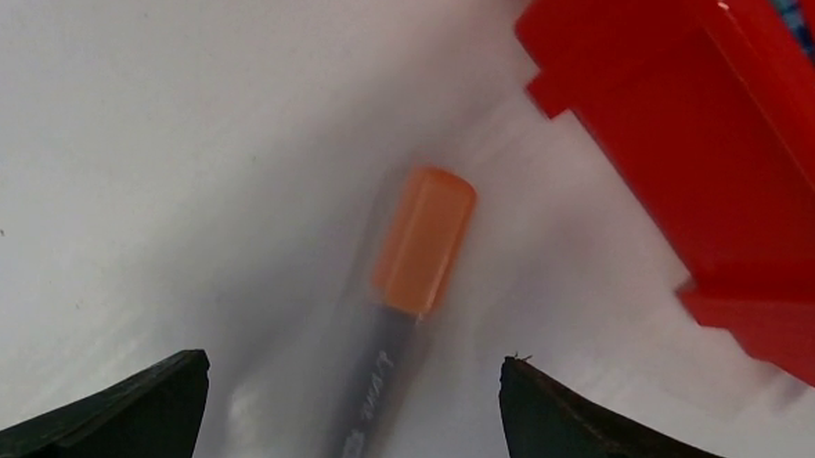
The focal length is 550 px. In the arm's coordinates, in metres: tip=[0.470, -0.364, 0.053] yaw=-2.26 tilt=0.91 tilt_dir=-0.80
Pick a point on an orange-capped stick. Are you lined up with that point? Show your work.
Orange-capped stick: at (393, 331)
Spot straight below the gripper: (343, 362)
Offset right in the picture ≈ 0.015 m
Offset up in the picture ≈ 0.010 m
Picture right, in the arm's axes = (cos(yaw), sin(yaw)) = (cos(-2.26), sin(-2.26)) = (-0.636, -0.772)
Picture up, in the arm's axes = (-sin(yaw), cos(yaw)) = (0.772, -0.636)
Move = offset right · picture right + offset up · picture up = 0.015 · (-0.636, -0.772) + 0.010 · (0.772, -0.636) = (-0.002, -0.018) m
Target = tip + move = (0.470, -0.364) + (-0.002, -0.018) = (0.468, -0.382) m
Distance to move = √((-0.002)² + (-0.018)²) = 0.018 m
Lined up (within 0.02 m)? 0.018 < 0.02, so yes
